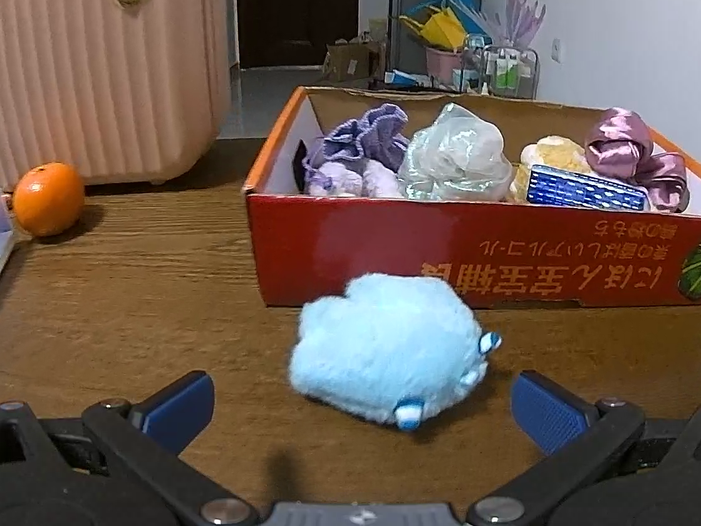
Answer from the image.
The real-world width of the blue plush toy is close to 86 mm.
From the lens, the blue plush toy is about 188 mm away.
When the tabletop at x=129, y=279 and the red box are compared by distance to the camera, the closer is the red box.
